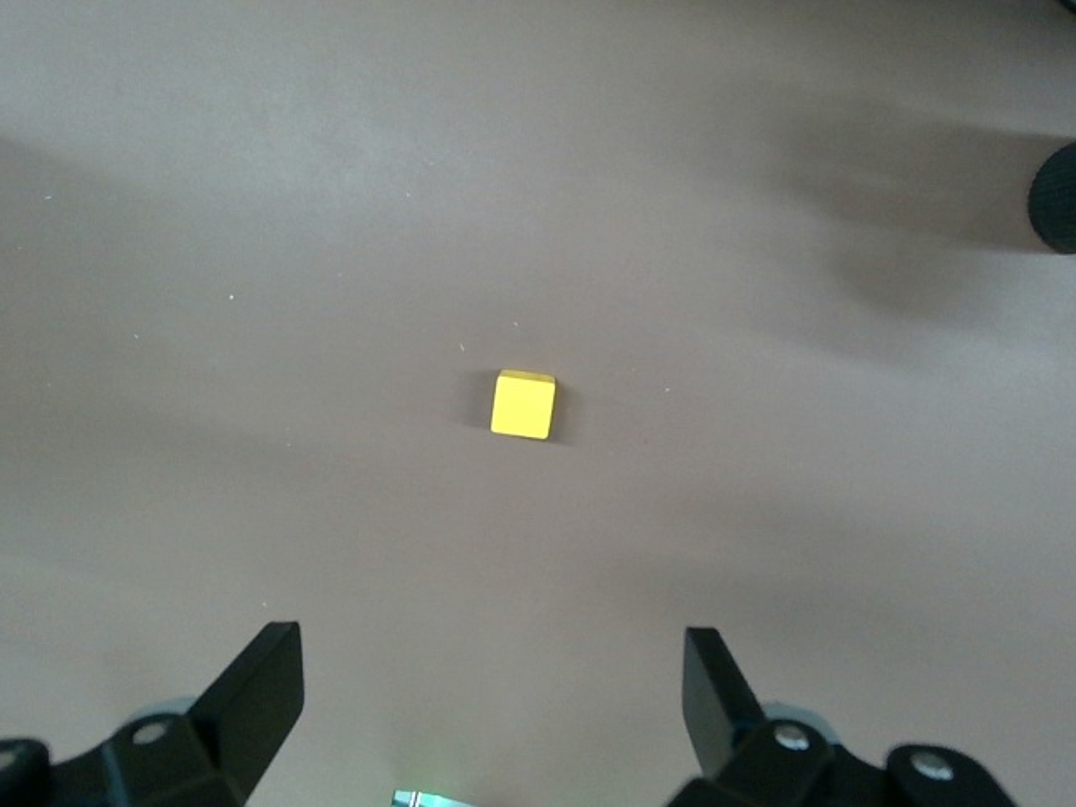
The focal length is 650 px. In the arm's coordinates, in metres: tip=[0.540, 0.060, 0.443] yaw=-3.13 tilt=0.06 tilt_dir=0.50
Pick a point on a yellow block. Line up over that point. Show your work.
Yellow block: pixel (525, 394)
Going straight down, the gripper lands at: (551, 408)
Error right in the picture ≈ -0.022 m
Error up in the picture ≈ 0.012 m
Picture right, in the arm's axes = (cos(yaw), sin(yaw)) = (cos(-3.13), sin(-3.13)) = (-1.000, -0.012)
Picture up, in the arm's axes = (-sin(yaw), cos(yaw)) = (0.012, -1.000)
Move = error right * picture right + error up * picture up = -0.022 * (-1.000, -0.012) + 0.012 * (0.012, -1.000) = (0.022, -0.012) m
New position = tip + move = (0.540, 0.060) + (0.022, -0.012) = (0.562, 0.048) m
Distance to move = sqrt(0.022^2 + (-0.012)^2) = 0.025 m
Lined up before moving (within 0.02 m)? 0.025 >= 0.02, so no
